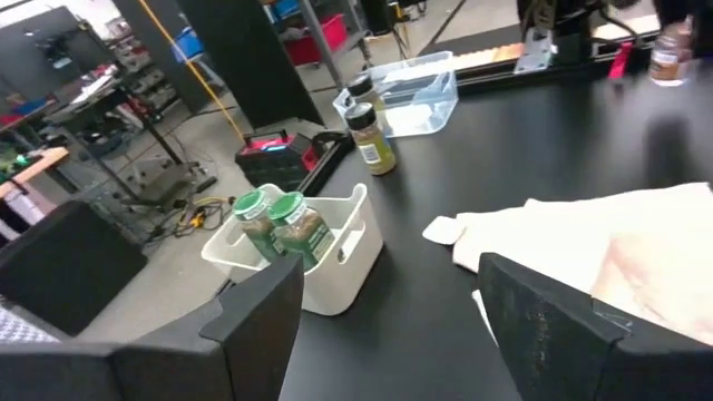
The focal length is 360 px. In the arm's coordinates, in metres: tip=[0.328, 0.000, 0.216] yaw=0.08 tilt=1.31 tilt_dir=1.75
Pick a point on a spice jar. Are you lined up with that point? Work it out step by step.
Spice jar: pixel (360, 116)
Spot straight below the gripper: below the image
Gap right in the image ≈ -0.051 m
Gap up in the image ≈ 0.408 m
Image right, in the arm's axes = (cos(yaw), sin(yaw)) = (cos(0.08), sin(0.08)) = (0.997, 0.080)
Image up, in the arm's axes = (-sin(yaw), cos(yaw)) = (-0.080, 0.997)
Move = gap right × image right + gap up × image up = -0.051 × (0.997, 0.080) + 0.408 × (-0.080, 0.997) = (-0.083, 0.403) m
Target = tip + move = (0.328, 0.000) + (-0.083, 0.403) = (0.245, 0.403) m
Distance to move = √((-0.083)² + 0.403²) = 0.411 m
Lined up (within 0.02 m)? 0.411 ≥ 0.02, so no
